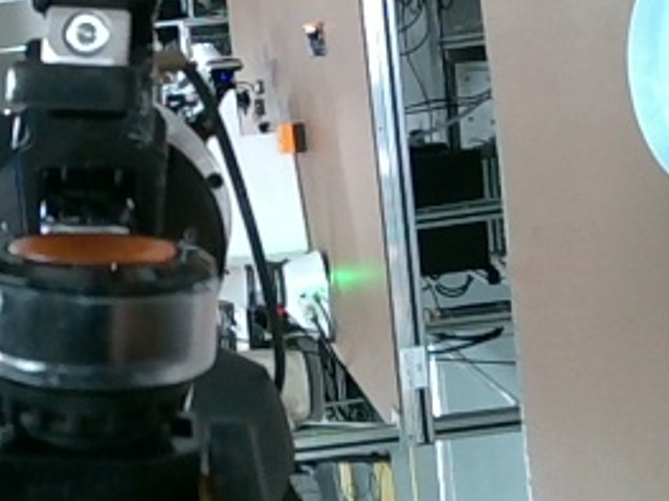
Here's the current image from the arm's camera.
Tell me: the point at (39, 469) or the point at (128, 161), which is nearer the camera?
the point at (39, 469)
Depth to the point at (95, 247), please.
roughly 143 mm
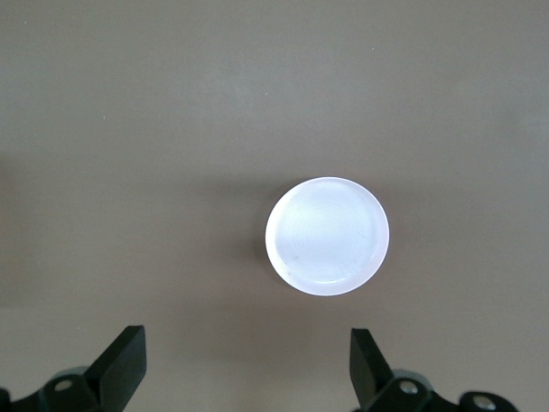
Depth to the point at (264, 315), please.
roughly 571 mm
